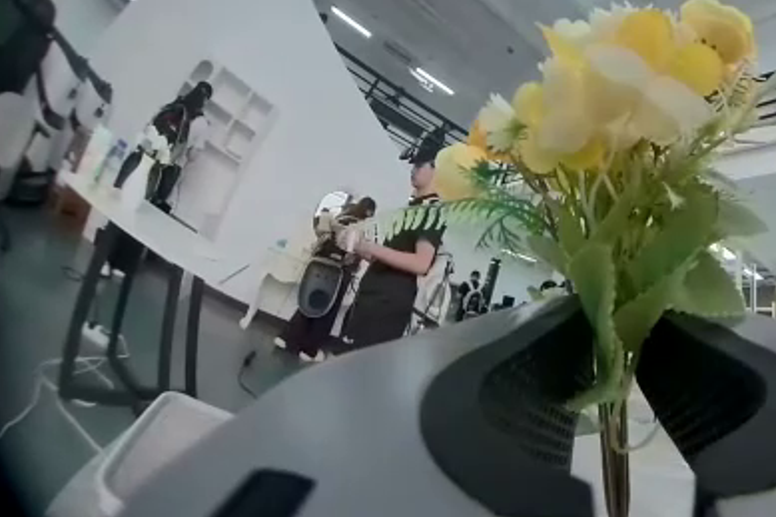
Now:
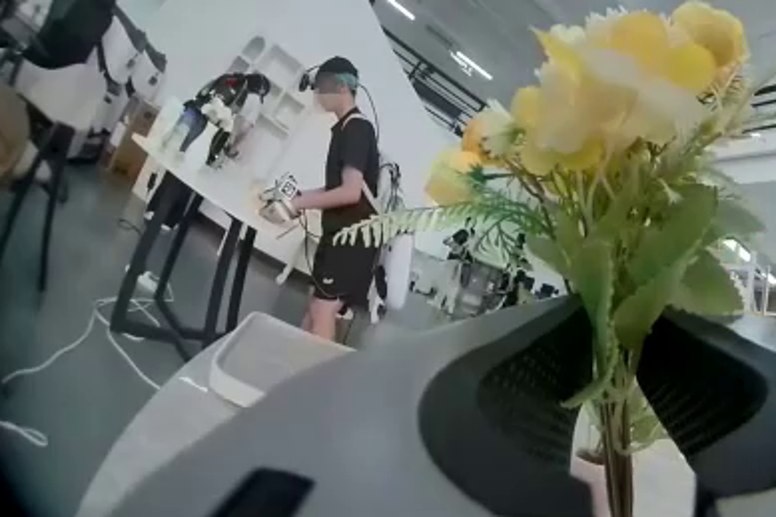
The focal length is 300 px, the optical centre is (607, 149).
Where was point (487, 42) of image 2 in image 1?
[447, 57]
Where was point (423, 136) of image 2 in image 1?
[385, 158]
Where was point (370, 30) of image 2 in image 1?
[323, 50]
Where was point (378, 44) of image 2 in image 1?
[332, 64]
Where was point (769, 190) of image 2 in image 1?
[746, 186]
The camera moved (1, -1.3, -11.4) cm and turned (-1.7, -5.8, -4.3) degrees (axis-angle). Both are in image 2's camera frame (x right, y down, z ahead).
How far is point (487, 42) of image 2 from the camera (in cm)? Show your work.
Match in image 1: (447, 57)
Lens distortion: too large to triangulate
Estimated depth ≈ 641.9 cm
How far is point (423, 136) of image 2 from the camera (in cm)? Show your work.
Match in image 1: (385, 158)
Lens distortion: too large to triangulate
Estimated depth ≈ 305.8 cm
